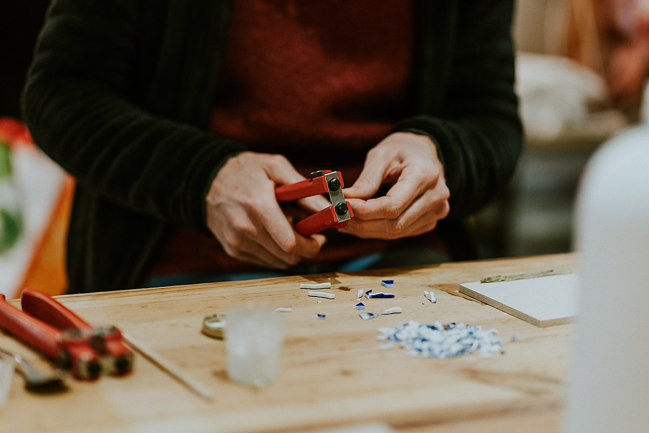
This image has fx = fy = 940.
the red-handled pliers at [315, 189] width across: 3.2 inches
true width of the clear plastic cup at [253, 344]: 1.9 inches
distance from the red-handled pliers at [315, 189] to the wooden dowel stick at [168, 367]: 11.6 inches
